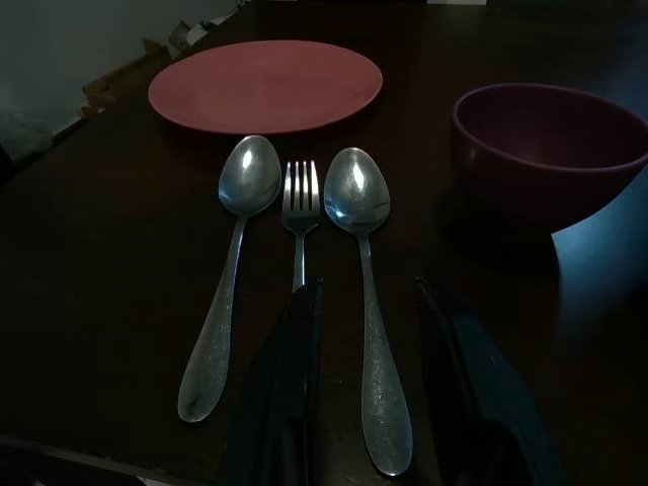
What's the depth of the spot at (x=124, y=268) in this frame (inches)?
9.0

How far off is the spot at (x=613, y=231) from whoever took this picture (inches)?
9.7

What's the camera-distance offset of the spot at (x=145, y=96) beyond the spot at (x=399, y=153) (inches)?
3.6

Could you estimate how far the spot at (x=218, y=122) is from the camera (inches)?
13.9

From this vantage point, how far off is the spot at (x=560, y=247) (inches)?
9.3

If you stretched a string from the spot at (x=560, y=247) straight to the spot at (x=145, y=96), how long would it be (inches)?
15.2

